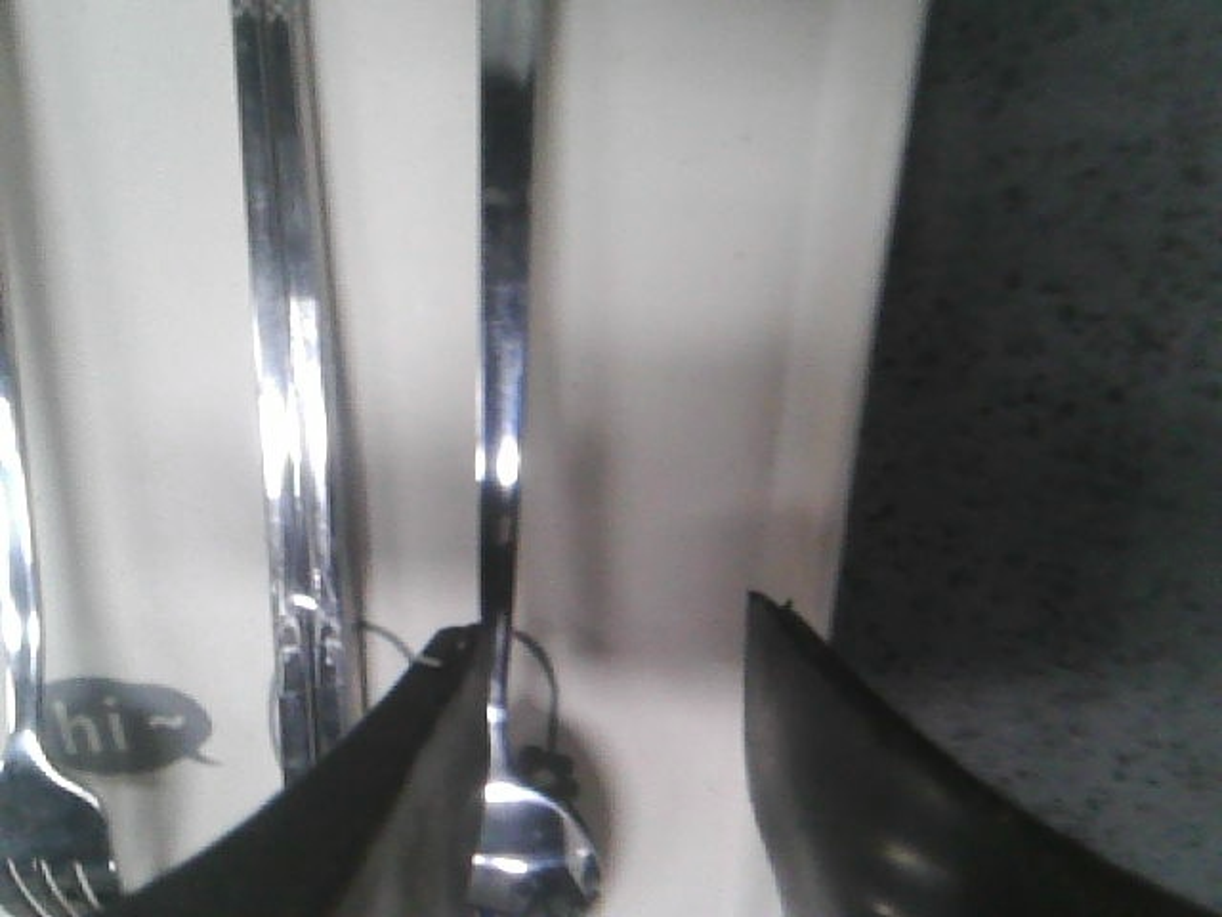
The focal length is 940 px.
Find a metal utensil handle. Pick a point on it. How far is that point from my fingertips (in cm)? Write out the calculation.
Where the fingertips would meet: at (629, 694), depth ≈ 11.7 cm
Metal utensil handle: at (291, 277), depth ≈ 13.9 cm
Forward = object depth − fingertip depth = 13.9 − 11.7 = 2.2 cm
Right of the fingertips ≈ -4.9 cm
Down from the fingertips ≈ -5.5 cm
Total distance = √(forward² + right² + down²) = √(2.2² + (-4.9)² + (-5.5)²) = 7.7 cm
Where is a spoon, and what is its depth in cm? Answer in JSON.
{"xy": [537, 860], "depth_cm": 16.3}
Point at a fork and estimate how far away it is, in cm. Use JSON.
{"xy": [58, 874], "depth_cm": 15.7}
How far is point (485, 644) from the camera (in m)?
0.116
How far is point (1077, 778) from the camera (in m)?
0.159
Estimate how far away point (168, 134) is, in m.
0.134
